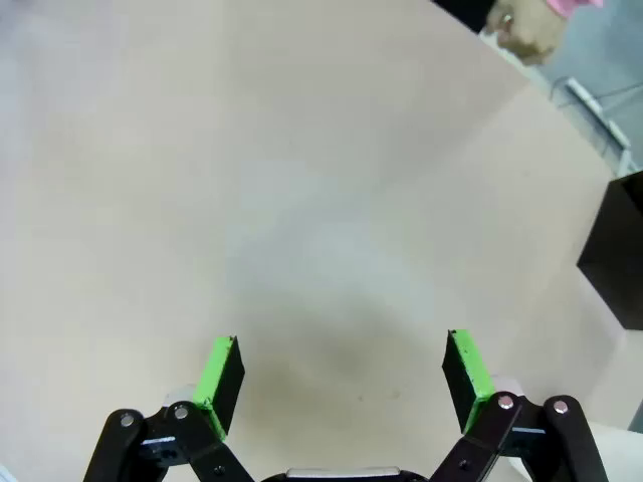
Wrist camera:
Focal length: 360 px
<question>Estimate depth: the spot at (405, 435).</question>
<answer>About 24.6 cm</answer>
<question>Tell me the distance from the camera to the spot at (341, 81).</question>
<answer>About 26.5 cm</answer>
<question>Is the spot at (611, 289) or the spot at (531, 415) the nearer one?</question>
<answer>The spot at (531, 415)</answer>
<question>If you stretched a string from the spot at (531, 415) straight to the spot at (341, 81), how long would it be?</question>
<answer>About 25.6 cm</answer>
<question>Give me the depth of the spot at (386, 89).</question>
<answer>About 26.9 cm</answer>
